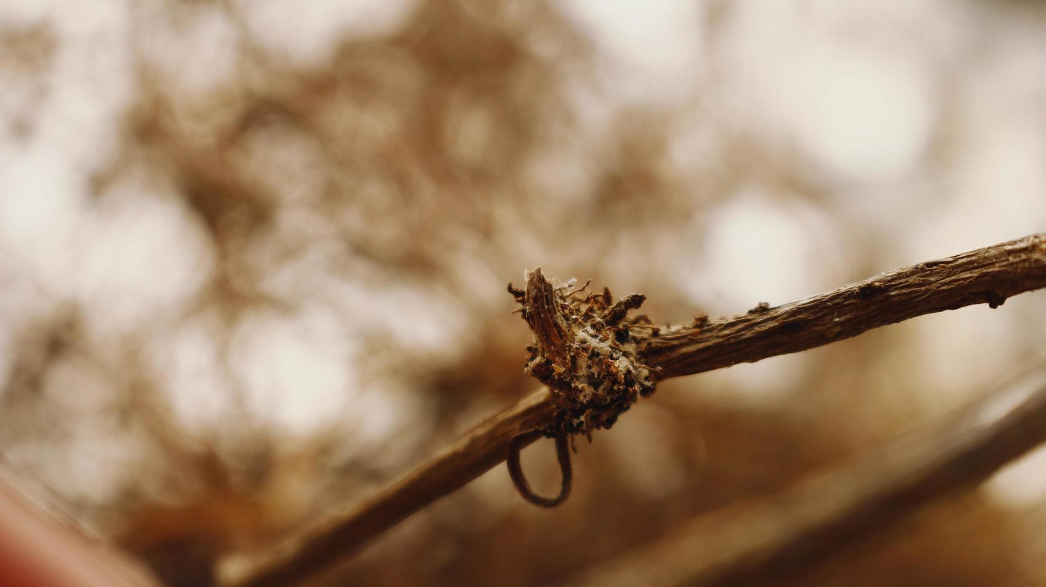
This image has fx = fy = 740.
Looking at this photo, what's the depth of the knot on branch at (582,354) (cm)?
7.5 centimeters
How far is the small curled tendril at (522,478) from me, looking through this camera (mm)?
84 millimeters
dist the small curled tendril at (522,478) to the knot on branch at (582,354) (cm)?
1.9 centimeters
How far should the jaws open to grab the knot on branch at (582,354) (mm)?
13 millimeters
